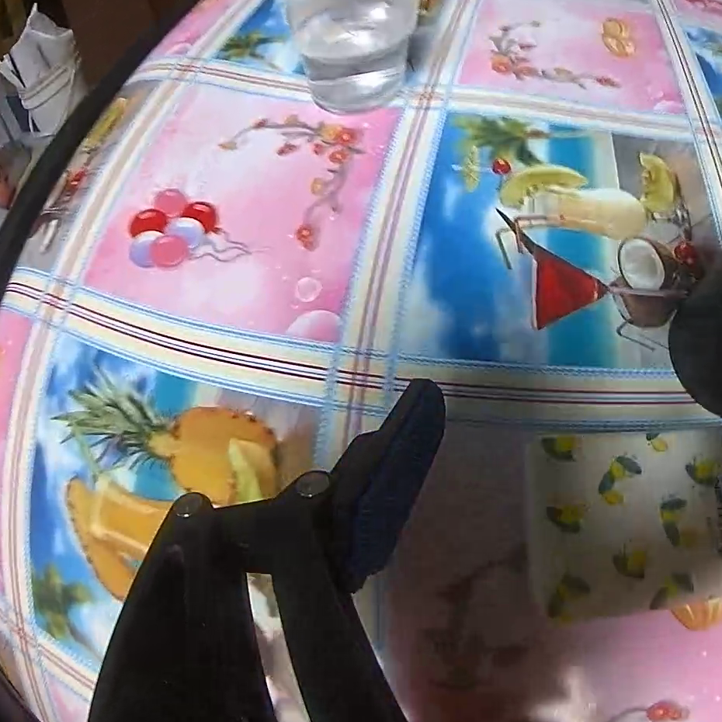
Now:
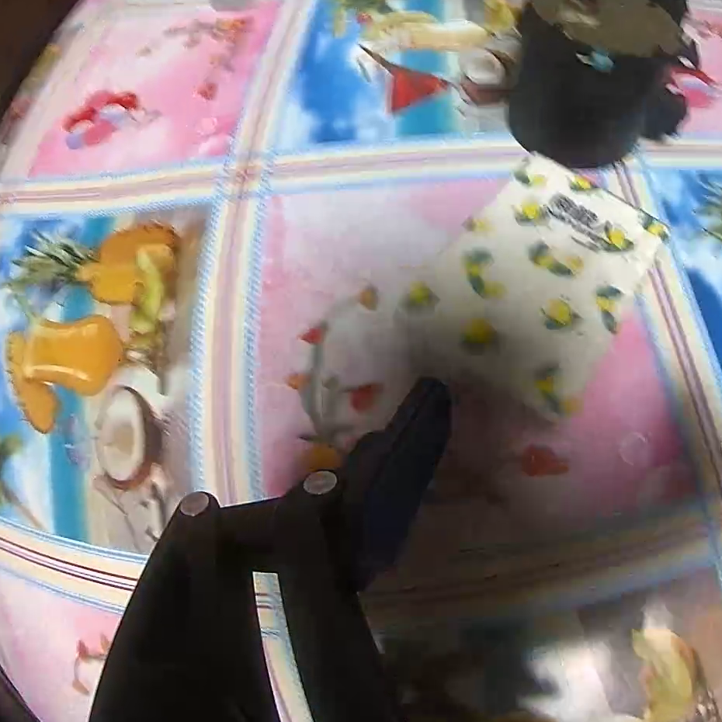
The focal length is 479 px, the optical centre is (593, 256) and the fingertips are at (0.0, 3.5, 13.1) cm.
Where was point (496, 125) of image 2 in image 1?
[659, 356]
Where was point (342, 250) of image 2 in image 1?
[483, 508]
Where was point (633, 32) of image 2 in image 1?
out of view
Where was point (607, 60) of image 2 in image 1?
out of view
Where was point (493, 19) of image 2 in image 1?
[651, 190]
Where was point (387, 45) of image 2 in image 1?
[530, 216]
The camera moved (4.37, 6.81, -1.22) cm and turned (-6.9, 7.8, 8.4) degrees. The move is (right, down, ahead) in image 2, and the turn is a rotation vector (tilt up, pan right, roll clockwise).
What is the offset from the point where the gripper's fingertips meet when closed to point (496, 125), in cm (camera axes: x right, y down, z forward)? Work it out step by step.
In image 1: (659, 356)
Lens distortion: small
Corrected for the turn = (659, 356) rotated by (6.9, -7.8, -8.4) degrees = (602, 291)
Disparity in y = 291 - 125 = 166 px
Pixels from centre = 291 - 256 = 35 px
Depth = (focal length * move down - pixels from centre * move ahead) / disparity = (479 * 6.81 - 35 * (-1.22)) / 166 = (3261.99 - (-42.7)) / 166 = 3304.69 / 166 = 19.9 cm
Right of the camera: about -4.2 cm
Down from the camera: about -5.7 cm
From the fingertips = (right, down, depth) - fingertips = (-4.2, -5.7, 19.9) - (0.0, 3.5, 13.1) = (-4.2, -9.2, 6.8) cm
Between the fingers? no
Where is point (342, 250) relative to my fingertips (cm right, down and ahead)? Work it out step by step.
In image 1: (483, 508)
Lens distortion: too large to triangulate
Estimated depth: about 14.5 cm
Right of the camera: about -8.4 cm
Down from the camera: about -0.2 cm
From the fingertips = (right, down, depth) - fingertips = (-8.4, -0.2, 14.5) - (0.0, 3.5, 13.1) = (-8.4, -3.7, 1.4) cm
Between the fingers? no
